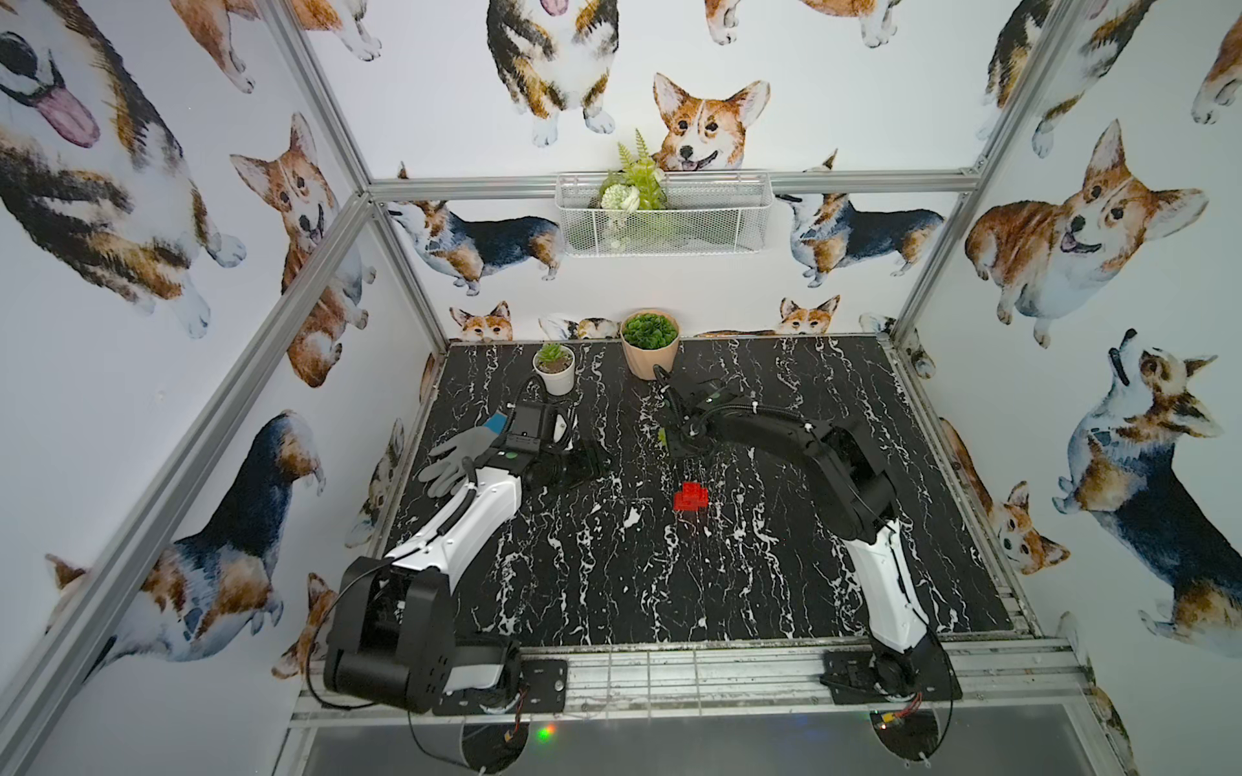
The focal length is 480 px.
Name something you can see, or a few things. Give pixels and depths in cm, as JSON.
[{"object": "red lego brick", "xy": [693, 496], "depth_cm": 91.2}, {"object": "green fern plant", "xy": [638, 184], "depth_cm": 84.2}, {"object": "small white plant pot", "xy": [556, 362], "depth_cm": 109.2}, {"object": "white wire basket", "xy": [602, 213], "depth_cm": 86.0}, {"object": "beige plant pot", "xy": [649, 337], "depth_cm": 109.2}]
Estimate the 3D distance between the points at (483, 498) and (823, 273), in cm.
93.5
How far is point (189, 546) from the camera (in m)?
0.570
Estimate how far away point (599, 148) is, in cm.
90.2
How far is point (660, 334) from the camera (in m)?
1.098
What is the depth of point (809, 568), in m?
0.872
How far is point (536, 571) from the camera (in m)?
0.873
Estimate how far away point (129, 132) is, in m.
0.517
